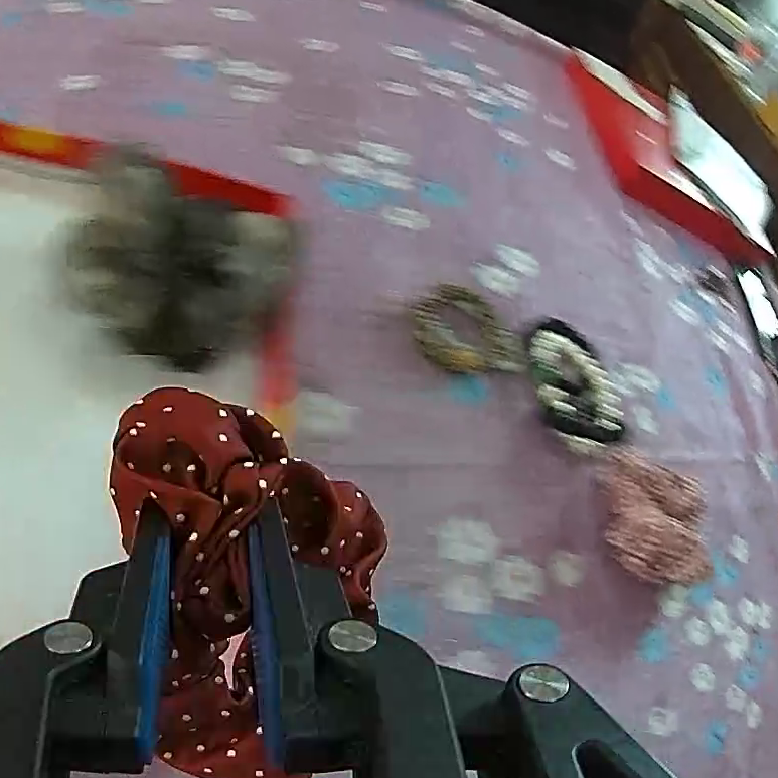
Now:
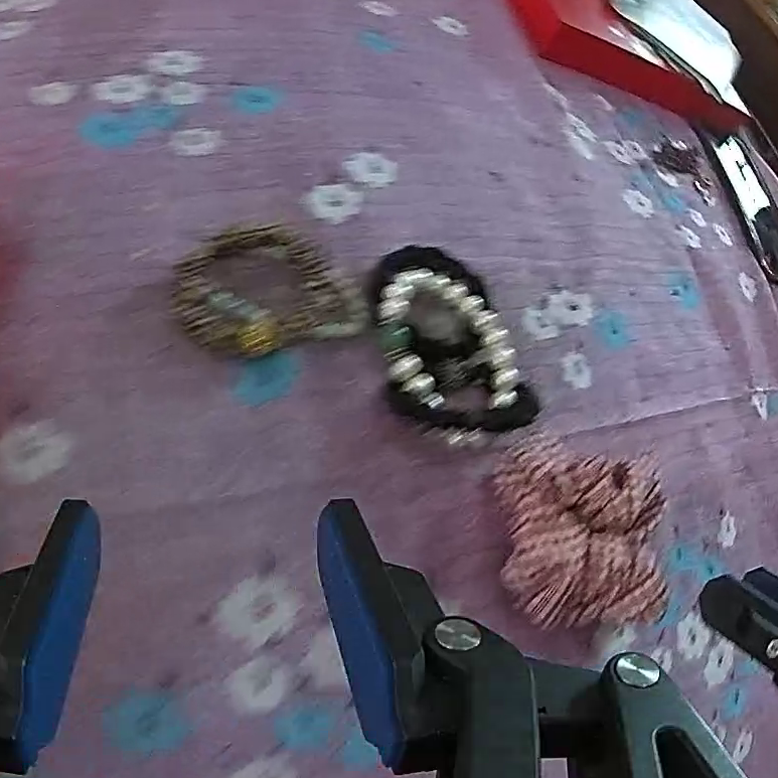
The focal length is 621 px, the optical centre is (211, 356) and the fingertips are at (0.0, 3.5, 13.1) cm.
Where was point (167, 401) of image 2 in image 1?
[409, 394]
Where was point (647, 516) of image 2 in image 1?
[700, 517]
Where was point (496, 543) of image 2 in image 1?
[601, 519]
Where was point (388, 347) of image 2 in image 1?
[544, 382]
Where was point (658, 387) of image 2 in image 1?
[697, 442]
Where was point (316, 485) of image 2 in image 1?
[500, 465]
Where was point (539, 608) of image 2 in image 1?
[636, 564]
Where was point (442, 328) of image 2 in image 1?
[570, 375]
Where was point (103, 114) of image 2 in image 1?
[337, 181]
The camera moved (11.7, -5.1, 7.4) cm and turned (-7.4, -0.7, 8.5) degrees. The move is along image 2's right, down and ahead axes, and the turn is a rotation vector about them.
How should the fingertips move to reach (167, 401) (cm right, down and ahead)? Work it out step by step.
In image 1: (409, 394)
Lens distortion: small
With the camera's turn undone = (409, 394) rotated by (7.4, 0.7, -8.5) degrees = (416, 283)
Shift in x = 416 - 167 = 249 px
Pixels from centre = 416 - 211 = 205 px
Depth = (focal length × move right - pixels from centre × move ahead) / shift = (621 × 11.7 - 205 × 7.4) / 249 = (7265.7 - 1517) / 249 = 5748.7 / 249 = 23.1 cm
Right of the camera = (x - centre x) × depth / focal length = (167 - 211) × 23.1 / 621 = -1.6 cm
Down from the camera = (y - centre y) × depth / focal length = (401 - 356) × 23.1 / 621 = 1.7 cm
Offset = (right, down, depth) - fingertips = (-1.6, 1.7, 23.1) - (0.0, 3.5, 13.1) = (-1.6, -1.8, 10.0) cm
Would the fingertips close on that exact spot? no
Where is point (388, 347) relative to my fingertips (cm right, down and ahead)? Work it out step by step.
In image 1: (544, 382)
Lens distortion: too large to triangulate
Depth ≈ 23.3 cm
Right of the camera ≈ 6.8 cm
Down from the camera ≈ -0.4 cm
Offset = (right, down, depth) - fingertips = (6.8, -0.4, 23.3) - (0.0, 3.5, 13.1) = (6.8, -3.9, 10.2) cm
Would the fingertips close on that exact spot? no
